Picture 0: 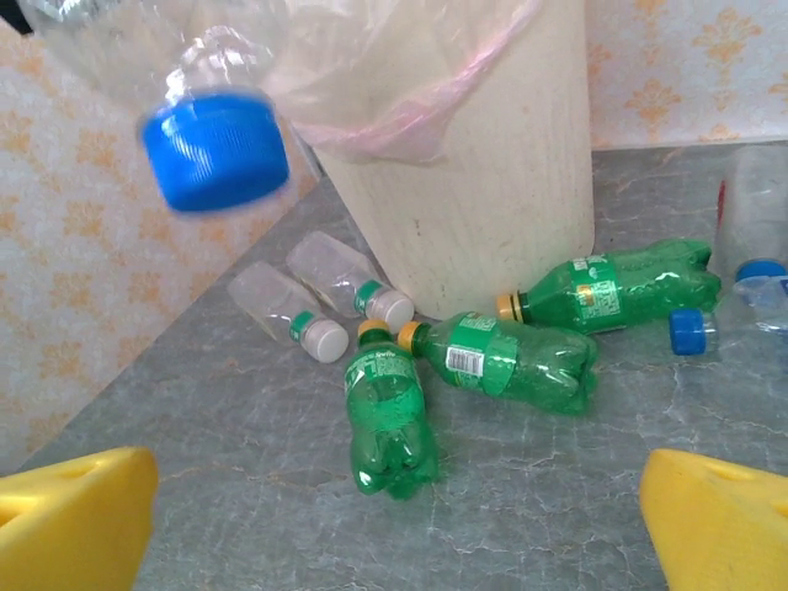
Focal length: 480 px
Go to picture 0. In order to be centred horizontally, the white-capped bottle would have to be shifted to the right.
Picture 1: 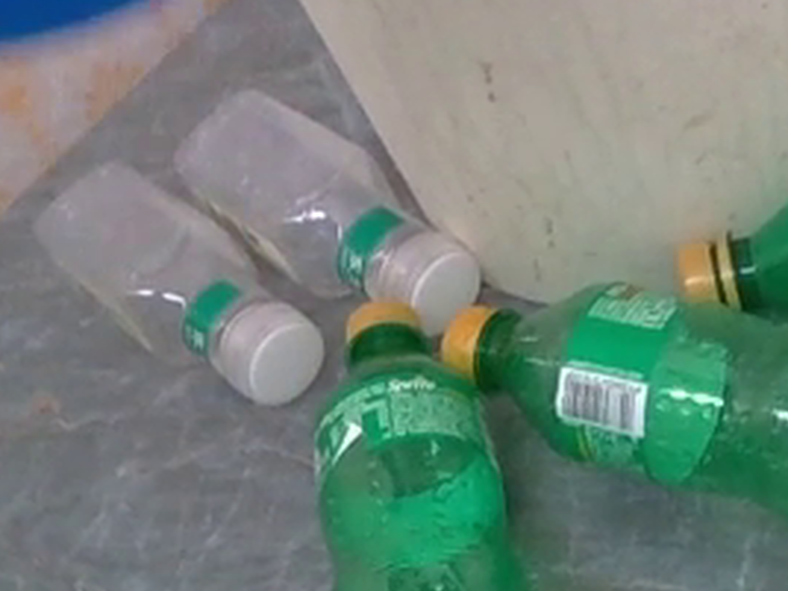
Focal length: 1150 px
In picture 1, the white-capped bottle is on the left.
